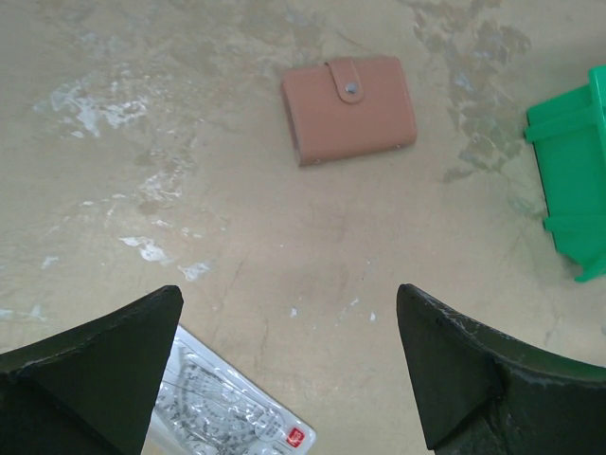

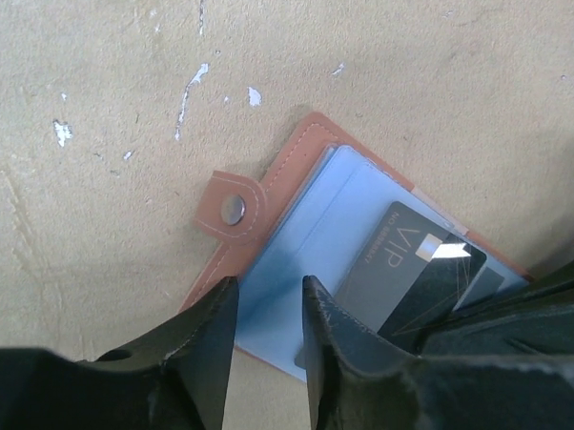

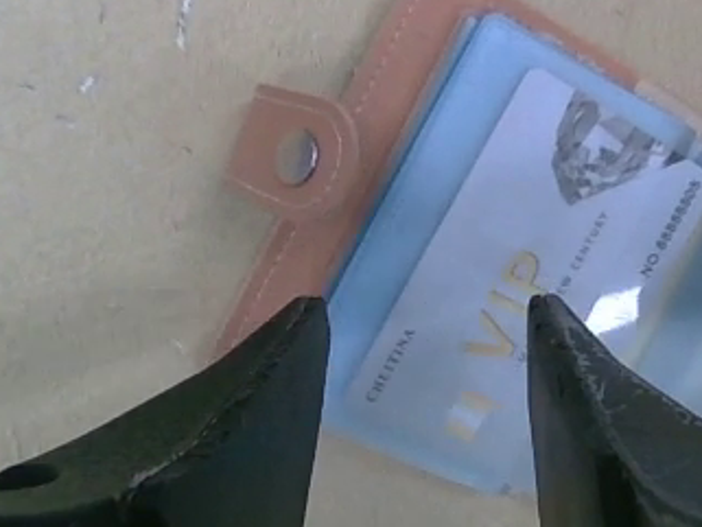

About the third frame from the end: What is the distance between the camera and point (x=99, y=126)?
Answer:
It's roughly 11.1 inches from the lens.
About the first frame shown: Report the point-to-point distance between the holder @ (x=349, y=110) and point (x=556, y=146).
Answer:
About 7.8 inches apart.
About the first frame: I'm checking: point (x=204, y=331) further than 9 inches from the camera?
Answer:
Yes.
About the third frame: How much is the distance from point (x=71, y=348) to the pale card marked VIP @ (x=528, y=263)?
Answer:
~3.8 inches
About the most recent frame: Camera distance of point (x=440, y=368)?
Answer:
About 7.5 inches from the camera.
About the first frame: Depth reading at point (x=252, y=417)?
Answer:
Maybe 11.9 inches.
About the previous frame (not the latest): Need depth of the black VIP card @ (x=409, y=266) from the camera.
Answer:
I'd say 6.4 inches.
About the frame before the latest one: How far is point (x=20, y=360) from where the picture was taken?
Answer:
Maybe 1.3 inches.
